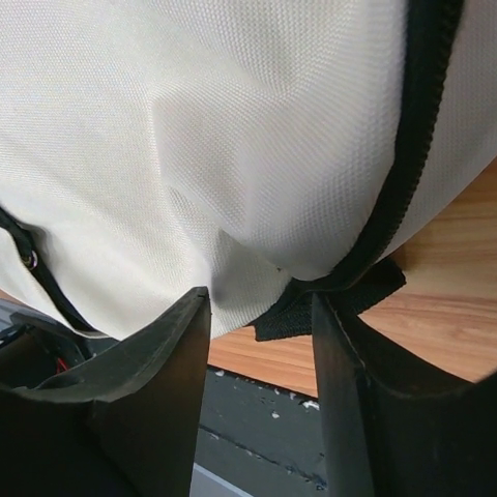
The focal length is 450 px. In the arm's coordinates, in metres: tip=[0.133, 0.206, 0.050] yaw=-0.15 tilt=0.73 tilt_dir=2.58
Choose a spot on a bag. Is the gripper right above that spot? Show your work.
Bag: pixel (181, 144)
Going straight down, the gripper lands at: (242, 299)
Error right in the image ≈ -0.021 m
Error up in the image ≈ 0.049 m
Image right, in the arm's axes = (cos(yaw), sin(yaw)) = (cos(-0.15), sin(-0.15)) = (0.989, -0.149)
Image up, in the arm's axes = (-sin(yaw), cos(yaw)) = (0.149, 0.989)
Move = error right × image right + error up × image up = -0.021 × (0.989, -0.149) + 0.049 × (0.149, 0.989) = (-0.013, 0.052) m
Target = tip + move = (0.133, 0.206) + (-0.013, 0.052) = (0.120, 0.258) m
Length of the move = √((-0.013)² + 0.052²) = 0.054 m
Lined up (within 0.02 m)? 0.054 ≥ 0.02, so no
